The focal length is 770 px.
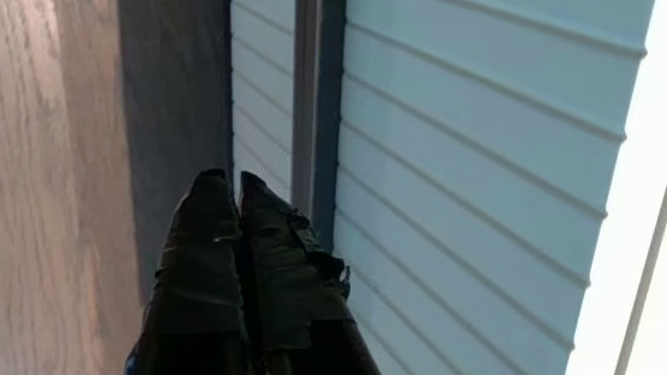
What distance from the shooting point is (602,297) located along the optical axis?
237 mm

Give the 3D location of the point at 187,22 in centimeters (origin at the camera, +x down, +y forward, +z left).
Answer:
(-12.2, 57.0, 10.8)

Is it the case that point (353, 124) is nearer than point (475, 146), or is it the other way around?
point (475, 146)

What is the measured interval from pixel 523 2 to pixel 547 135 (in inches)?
1.52

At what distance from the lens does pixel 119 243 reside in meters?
0.618

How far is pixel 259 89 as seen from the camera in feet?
1.418

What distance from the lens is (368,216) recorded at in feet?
1.114

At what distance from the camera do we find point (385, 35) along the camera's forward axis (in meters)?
0.308

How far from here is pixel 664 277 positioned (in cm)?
24.3

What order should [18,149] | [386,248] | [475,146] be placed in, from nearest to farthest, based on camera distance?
[475,146], [386,248], [18,149]

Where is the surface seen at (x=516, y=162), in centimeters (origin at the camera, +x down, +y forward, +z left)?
(-0.7, 25.3, -5.4)

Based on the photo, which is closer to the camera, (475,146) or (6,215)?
(475,146)

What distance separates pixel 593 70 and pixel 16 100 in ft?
1.417

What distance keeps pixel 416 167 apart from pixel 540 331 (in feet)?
0.257

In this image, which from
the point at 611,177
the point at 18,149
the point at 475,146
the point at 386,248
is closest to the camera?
the point at 611,177

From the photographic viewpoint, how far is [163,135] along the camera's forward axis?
0.596 metres

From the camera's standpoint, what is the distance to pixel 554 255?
0.799 feet

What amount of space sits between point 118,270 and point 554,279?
45.5 cm

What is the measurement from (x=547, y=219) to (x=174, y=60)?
393 millimetres

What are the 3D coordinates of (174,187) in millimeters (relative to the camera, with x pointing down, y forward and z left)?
(-1, 617, 129)

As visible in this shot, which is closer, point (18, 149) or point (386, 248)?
point (386, 248)

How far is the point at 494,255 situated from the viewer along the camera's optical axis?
26.9cm
